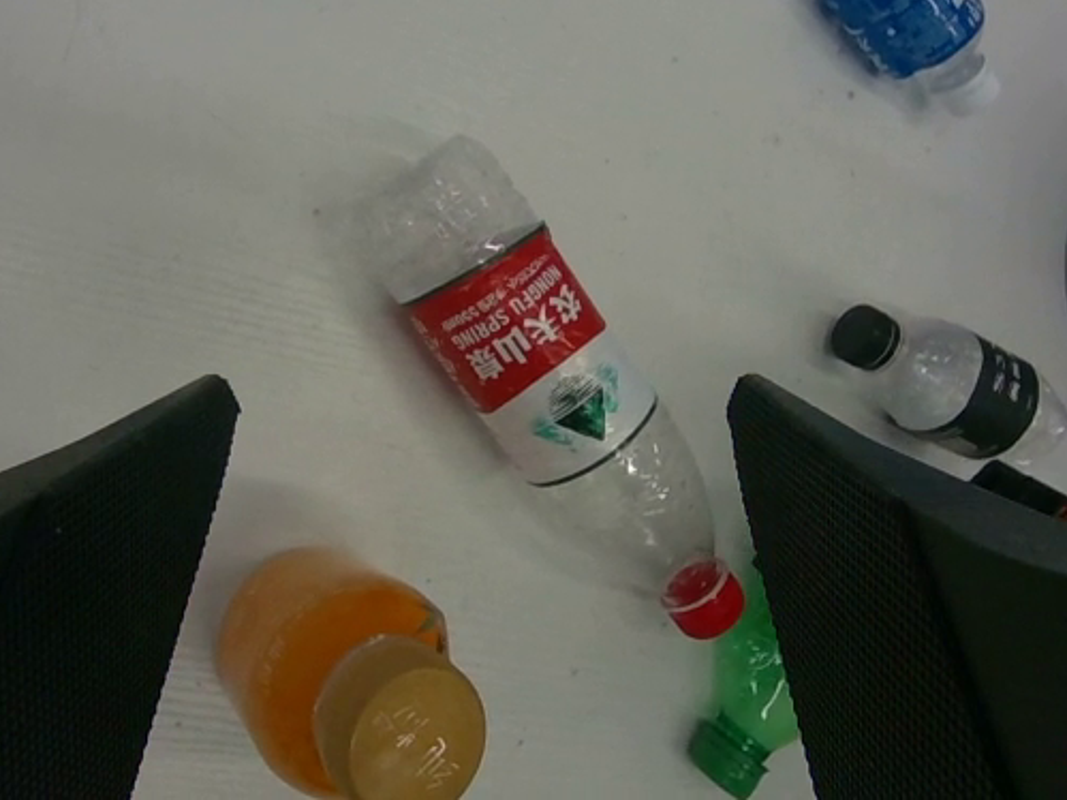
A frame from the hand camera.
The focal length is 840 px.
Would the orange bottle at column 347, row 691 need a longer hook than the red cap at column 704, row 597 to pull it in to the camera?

no

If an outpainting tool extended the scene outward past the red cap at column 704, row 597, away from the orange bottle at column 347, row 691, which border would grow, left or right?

right

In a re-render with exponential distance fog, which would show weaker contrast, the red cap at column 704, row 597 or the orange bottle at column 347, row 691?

the red cap

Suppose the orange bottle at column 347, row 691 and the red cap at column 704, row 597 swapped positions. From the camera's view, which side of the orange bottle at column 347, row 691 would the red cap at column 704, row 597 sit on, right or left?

left

